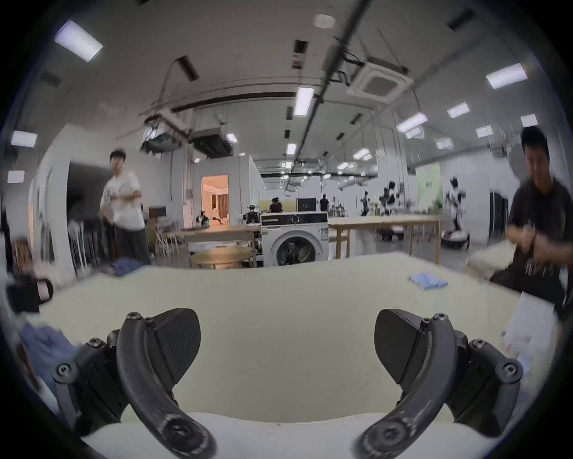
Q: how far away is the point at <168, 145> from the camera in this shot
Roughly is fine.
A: 441 centimetres
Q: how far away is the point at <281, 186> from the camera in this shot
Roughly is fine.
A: 819 centimetres
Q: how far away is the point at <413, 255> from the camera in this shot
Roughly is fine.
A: 252 centimetres
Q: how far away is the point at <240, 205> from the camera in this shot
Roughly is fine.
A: 613 centimetres
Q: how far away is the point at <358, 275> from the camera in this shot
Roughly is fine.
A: 71 centimetres
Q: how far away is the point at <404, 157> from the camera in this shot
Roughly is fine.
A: 535 centimetres
